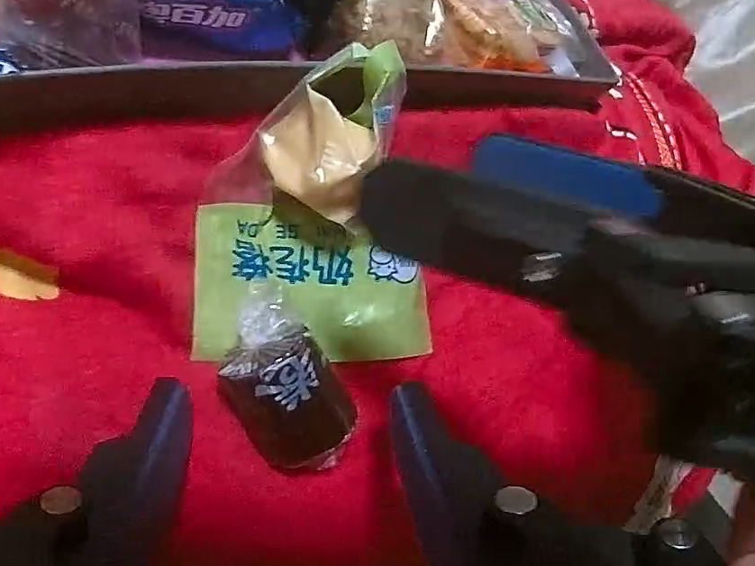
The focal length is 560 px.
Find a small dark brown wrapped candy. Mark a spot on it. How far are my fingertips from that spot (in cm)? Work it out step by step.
Where the fingertips would meet: pixel (297, 395), depth ~ 13.1 cm
Small dark brown wrapped candy: pixel (287, 408), depth ~ 12.1 cm
Forward = object depth - fingertip depth = 12.1 - 13.1 = -1.0 cm
Right of the fingertips ~ -0.2 cm
Down from the fingertips ~ 0.1 cm
Distance = sqrt(forward**2 + right**2 + down**2) = sqrt((-1.0)**2 + (-0.2)**2 + 0.1**2) = 1.0 cm
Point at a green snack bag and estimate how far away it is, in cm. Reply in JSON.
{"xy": [310, 273], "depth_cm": 15.2}
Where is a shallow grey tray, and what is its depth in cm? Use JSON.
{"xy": [220, 88], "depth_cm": 13.5}
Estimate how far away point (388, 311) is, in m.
0.159
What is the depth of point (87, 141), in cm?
12.5
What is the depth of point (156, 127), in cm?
13.4
